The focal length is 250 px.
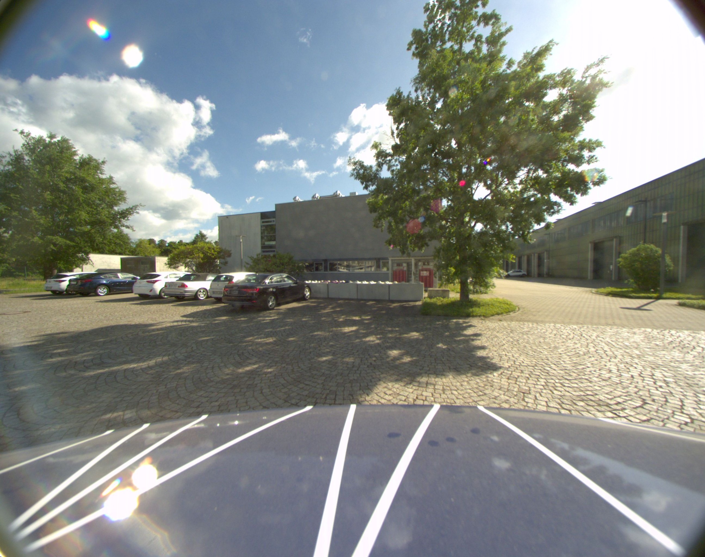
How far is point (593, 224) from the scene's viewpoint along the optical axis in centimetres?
3402

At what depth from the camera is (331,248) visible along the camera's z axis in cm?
2488

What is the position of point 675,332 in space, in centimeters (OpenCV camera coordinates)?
(822, 130, 633)

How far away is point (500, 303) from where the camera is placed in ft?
33.1

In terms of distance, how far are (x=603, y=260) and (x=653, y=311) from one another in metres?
31.8

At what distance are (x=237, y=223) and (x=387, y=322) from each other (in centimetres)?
2632

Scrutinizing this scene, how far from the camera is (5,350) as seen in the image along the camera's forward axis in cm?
568

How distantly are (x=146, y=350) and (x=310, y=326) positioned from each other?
391 cm

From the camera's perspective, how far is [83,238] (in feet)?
63.4

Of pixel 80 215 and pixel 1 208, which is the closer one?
pixel 1 208

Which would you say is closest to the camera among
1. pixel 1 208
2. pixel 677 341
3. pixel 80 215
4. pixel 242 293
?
pixel 677 341

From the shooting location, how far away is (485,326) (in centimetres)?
722

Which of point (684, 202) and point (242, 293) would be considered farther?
point (684, 202)

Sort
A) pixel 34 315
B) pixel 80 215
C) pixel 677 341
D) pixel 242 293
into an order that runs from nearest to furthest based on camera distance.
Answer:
1. pixel 677 341
2. pixel 242 293
3. pixel 34 315
4. pixel 80 215

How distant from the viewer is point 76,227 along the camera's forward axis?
18.1m

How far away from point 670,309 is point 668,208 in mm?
22856

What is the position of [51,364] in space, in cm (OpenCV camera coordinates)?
(-589, 163, 482)

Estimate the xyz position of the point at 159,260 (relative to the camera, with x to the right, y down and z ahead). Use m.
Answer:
(-31.89, -3.43, 40.65)

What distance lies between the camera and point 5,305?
12.1 m

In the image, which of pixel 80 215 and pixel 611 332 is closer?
pixel 611 332

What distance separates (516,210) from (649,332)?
4.51m

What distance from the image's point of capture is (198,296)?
40.7 feet

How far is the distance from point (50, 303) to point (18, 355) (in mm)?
11527
